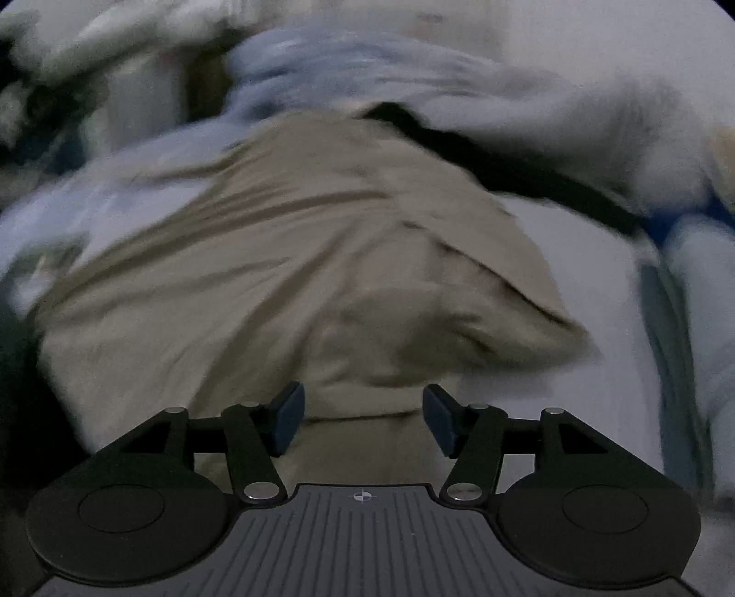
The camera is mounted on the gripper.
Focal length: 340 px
When pixel x=634, y=313 and pixel x=426, y=506 are compared by distance to the camera, the closer is pixel x=426, y=506.
Along the camera's viewing axis, pixel x=210, y=60 is 108 centimetres out.
Pixel x=399, y=17 and pixel x=252, y=63 are 60 centimetres apart.
